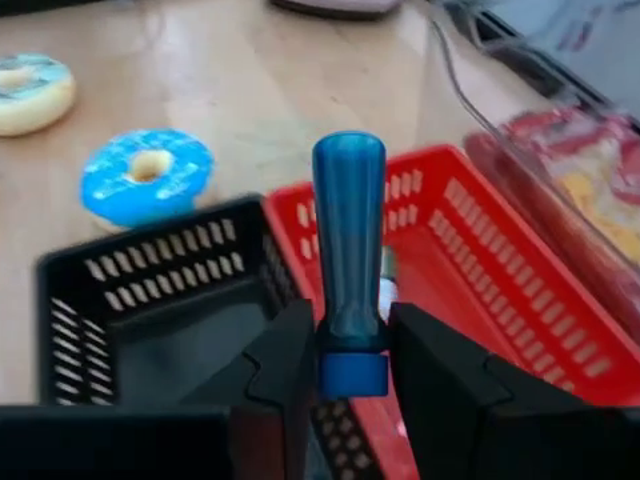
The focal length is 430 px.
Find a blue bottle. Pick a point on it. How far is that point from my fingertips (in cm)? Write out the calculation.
Where the fingertips would meet: at (348, 315), depth ≈ 10.9 cm
Blue bottle: at (348, 151), depth ≈ 10.7 cm
Forward = object depth − fingertip depth = 10.7 − 10.9 = -0.2 cm
Right of the fingertips ≈ 0.0 cm
Down from the fingertips ≈ -4.1 cm
Straight-line distance = √(forward² + right² + down²) = √((-0.2)² + 0.0² + (-4.1)²) = 4.1 cm
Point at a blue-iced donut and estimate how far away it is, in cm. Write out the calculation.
Position in the image: (147, 172)
Edge pixels: (81, 194), (210, 156)
Apparent span = √((210 − 81)² + (194 − 156)²) = 134 px
Physical span ≈ 8.1 cm
Depth = focal length × physical span / apparent span = 430 × 8.1 / 134 = 26.0 cm
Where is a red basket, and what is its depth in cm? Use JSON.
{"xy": [482, 274], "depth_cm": 23.6}
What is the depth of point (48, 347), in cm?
18.3
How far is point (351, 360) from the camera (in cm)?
9.6
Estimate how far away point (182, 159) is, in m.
0.274
